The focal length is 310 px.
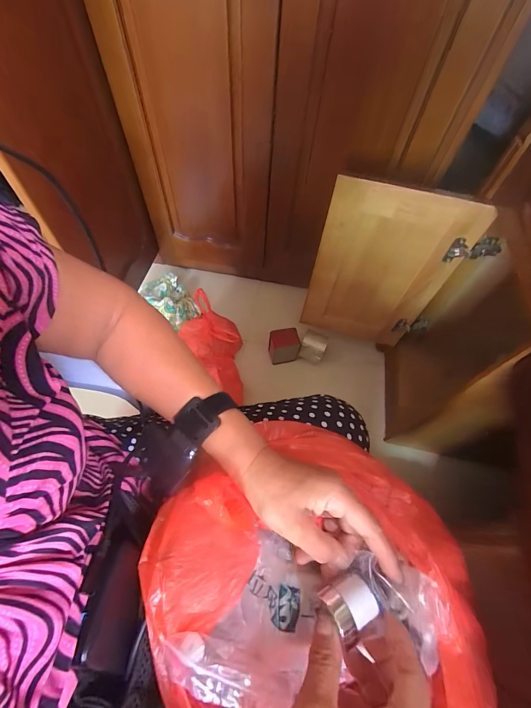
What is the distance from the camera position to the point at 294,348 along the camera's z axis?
980 mm

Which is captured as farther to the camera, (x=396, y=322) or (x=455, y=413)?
(x=396, y=322)

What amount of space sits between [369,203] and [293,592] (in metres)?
0.688

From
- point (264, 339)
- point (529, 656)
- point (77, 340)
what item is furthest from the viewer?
point (264, 339)

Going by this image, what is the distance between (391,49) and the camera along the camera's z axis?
85.5cm

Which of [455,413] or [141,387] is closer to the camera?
[141,387]

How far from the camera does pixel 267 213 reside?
1.261 metres

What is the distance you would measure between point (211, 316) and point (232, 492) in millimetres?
784

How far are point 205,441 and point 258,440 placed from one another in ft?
0.161

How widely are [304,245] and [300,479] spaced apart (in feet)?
3.893

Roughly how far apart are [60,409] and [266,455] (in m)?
0.167

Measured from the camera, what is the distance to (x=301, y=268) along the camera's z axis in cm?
132.8

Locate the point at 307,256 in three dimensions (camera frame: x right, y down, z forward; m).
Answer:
(0.179, -0.415, 1.303)

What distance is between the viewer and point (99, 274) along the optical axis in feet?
0.953

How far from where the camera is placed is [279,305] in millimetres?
1411

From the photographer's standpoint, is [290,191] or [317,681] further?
[290,191]

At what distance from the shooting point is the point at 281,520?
253 mm

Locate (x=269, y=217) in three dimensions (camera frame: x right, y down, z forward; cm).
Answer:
(1.5, -56.5, 127.0)

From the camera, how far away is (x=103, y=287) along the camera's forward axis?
29.2 centimetres

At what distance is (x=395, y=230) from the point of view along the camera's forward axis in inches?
26.98

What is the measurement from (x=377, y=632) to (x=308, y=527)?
93mm

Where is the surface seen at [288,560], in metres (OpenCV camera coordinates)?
(0.021, 0.185, 0.274)

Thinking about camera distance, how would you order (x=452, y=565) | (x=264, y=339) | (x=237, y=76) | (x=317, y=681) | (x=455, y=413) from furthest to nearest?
(x=264, y=339) → (x=237, y=76) → (x=455, y=413) → (x=452, y=565) → (x=317, y=681)
